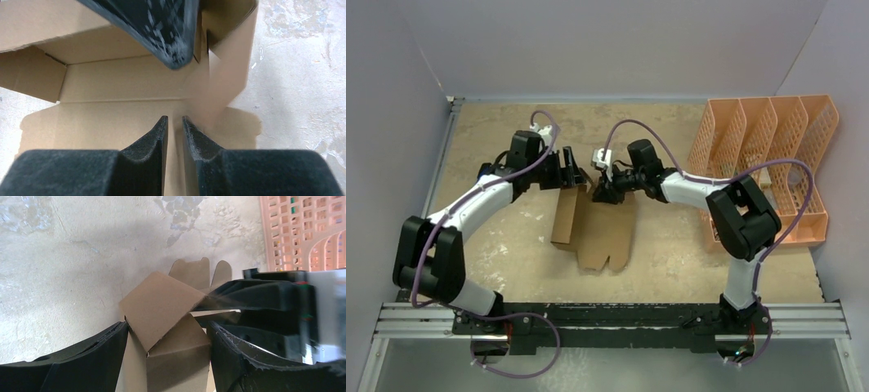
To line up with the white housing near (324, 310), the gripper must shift right.
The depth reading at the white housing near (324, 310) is 0.128 meters.
